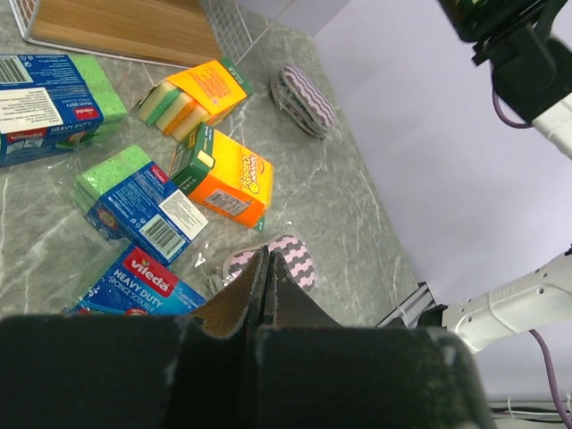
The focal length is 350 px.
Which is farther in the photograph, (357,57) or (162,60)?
(357,57)

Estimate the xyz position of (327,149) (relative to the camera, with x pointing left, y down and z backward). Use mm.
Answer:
(-94, -147, -766)

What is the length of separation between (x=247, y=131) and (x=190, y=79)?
0.169 metres

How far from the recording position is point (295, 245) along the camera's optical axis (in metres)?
0.487

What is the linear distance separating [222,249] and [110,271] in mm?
186

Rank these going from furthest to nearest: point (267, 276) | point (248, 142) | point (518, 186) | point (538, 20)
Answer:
point (518, 186) > point (248, 142) > point (538, 20) > point (267, 276)

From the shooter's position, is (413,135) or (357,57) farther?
(357,57)

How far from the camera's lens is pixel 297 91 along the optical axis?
655mm

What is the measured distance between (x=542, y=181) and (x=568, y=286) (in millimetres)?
373

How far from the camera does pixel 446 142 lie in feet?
2.540

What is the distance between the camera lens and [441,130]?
77.8 centimetres

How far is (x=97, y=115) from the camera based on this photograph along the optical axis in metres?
0.343

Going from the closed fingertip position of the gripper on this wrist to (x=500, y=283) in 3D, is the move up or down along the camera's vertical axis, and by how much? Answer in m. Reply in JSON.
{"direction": "down", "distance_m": 0.127}

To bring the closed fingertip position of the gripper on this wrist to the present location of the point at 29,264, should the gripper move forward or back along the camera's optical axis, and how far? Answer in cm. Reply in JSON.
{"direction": "forward", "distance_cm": 16.4}

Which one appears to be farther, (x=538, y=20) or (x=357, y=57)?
(x=357, y=57)

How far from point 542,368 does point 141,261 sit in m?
0.831

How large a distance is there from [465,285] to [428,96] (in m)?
0.436

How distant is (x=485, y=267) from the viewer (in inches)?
29.96

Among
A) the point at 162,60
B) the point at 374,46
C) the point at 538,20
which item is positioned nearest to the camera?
the point at 538,20

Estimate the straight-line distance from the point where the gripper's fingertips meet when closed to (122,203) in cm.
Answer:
23.5

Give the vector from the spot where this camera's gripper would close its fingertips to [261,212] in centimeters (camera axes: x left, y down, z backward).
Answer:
(2.6, -2.4, -32.9)

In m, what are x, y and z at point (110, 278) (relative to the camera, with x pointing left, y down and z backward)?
(0.148, 0.052, -0.294)

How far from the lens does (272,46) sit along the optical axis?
76.2 cm

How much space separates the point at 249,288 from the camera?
0.100 metres

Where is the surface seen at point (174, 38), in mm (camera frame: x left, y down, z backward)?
(170, -274, -535)

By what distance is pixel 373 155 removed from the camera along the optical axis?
2.894ft

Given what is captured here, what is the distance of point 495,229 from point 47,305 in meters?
0.789
